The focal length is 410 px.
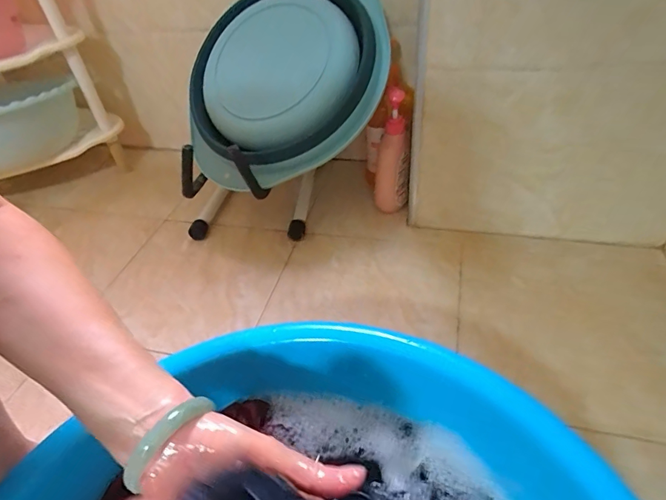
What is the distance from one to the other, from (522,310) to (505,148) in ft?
0.798

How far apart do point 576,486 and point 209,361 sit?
31.6 cm

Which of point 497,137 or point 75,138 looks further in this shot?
point 75,138

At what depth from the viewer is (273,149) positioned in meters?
0.658

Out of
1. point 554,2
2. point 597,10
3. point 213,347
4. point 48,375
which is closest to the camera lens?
point 48,375

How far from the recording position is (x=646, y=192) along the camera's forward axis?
0.647 m

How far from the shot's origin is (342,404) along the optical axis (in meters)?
0.424

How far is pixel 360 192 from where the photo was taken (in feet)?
2.841

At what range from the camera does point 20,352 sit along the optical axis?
0.268 m

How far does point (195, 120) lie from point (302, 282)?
1.130ft

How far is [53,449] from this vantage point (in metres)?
0.341

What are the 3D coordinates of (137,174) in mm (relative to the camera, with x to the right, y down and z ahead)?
(-486, -187, 1022)

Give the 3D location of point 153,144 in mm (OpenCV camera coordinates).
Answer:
(-469, -276, 1072)

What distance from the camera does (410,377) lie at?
37.6cm

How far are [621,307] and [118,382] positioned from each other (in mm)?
645

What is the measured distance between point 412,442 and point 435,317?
0.826ft

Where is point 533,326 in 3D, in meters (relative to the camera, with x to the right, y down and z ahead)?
(0.284, 0.109, 0.582)

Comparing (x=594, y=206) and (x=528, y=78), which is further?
(x=594, y=206)

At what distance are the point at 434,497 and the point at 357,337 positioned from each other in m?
0.155

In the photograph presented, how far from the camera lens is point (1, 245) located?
0.913 ft

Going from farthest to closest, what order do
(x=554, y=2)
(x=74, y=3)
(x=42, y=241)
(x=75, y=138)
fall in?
(x=75, y=138) → (x=74, y=3) → (x=554, y=2) → (x=42, y=241)

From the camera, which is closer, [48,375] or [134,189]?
[48,375]

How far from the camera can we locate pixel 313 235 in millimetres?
767
